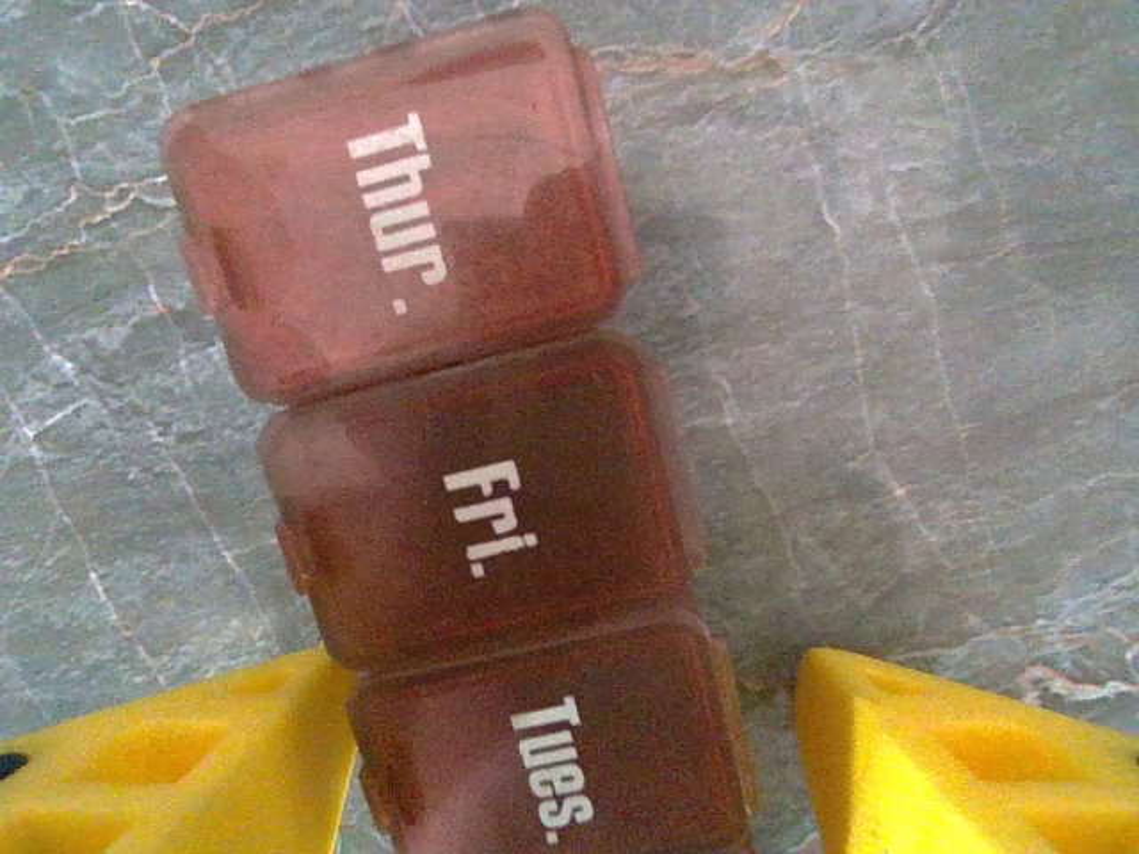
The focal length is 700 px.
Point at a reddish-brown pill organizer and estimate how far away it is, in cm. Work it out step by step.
Pixel: (404, 209)
Edges: (190, 268), (612, 153)
Span in the image = √((612 − 190)² + (268 − 153)²) = 437 px
Real span ≈ 4.1 cm
Distance = focal length × real span / span in the image = 700 × 4.1 / 437 = 6.6 cm
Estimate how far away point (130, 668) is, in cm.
9.7
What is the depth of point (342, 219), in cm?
6.3
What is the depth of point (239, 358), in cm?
6.6
